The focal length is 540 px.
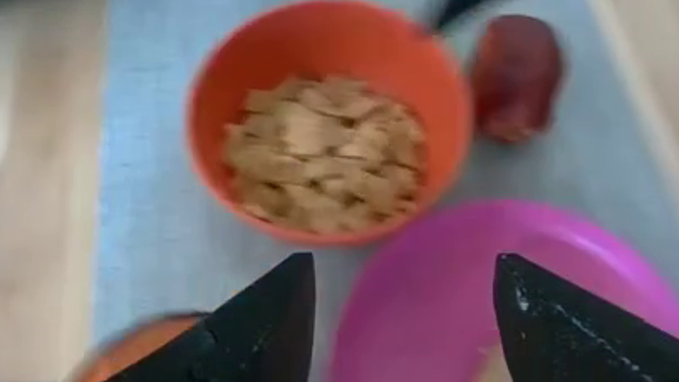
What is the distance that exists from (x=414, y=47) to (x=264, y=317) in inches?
10.54

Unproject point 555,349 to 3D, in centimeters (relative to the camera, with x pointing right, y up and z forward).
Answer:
(3.2, -2.3, 7.9)

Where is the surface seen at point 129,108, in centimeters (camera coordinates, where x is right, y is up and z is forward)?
(-14.2, 5.6, 37.1)

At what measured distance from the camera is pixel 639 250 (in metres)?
0.32

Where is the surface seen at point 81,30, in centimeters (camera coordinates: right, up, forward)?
(-18.9, 11.7, 39.9)

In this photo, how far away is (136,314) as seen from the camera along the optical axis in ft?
1.03

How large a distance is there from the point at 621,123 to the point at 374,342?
0.22m

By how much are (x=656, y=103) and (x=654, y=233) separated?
3.87 inches

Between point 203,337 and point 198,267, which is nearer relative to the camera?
point 203,337

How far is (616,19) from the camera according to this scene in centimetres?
39.4

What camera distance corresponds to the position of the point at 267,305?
8.0 centimetres

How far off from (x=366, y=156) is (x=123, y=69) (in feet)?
0.64

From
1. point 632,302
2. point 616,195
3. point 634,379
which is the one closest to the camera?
point 634,379

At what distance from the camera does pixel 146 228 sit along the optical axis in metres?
0.34

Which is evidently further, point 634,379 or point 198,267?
point 198,267

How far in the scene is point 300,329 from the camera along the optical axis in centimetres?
9.0

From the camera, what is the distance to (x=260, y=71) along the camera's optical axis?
333mm

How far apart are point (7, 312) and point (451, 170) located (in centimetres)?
26.5

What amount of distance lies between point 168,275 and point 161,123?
4.15 inches

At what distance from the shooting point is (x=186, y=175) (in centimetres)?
34.9

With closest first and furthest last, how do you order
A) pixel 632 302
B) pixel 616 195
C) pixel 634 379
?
1. pixel 634 379
2. pixel 632 302
3. pixel 616 195

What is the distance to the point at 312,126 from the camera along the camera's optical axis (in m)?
0.31

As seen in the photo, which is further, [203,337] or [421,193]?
[421,193]
